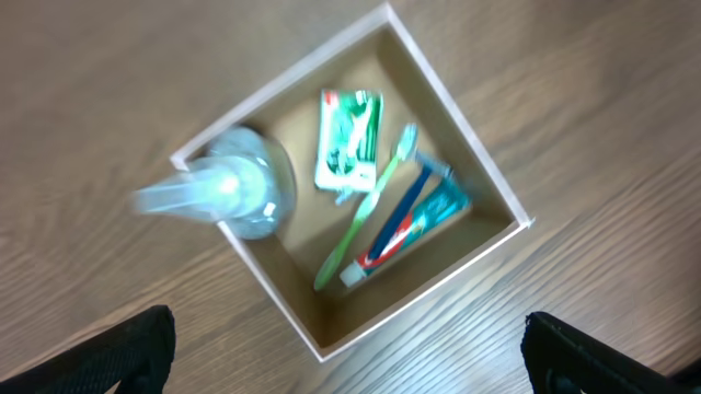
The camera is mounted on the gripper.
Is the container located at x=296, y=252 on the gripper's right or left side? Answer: left
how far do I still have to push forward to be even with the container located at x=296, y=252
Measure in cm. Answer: 22.9
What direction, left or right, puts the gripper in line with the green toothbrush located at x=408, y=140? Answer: right
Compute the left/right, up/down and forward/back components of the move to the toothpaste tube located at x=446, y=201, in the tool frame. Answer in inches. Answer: 3.7 to the right, 3.4 down and 9.7 forward
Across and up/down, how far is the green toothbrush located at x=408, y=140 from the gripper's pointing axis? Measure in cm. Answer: 5.5 to the right and 3.1 down
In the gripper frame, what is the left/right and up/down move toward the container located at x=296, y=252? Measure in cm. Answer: 5.6 to the left and 13.6 down
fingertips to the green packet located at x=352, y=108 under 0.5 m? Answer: Yep
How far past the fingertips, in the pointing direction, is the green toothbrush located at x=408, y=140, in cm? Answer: 27.0
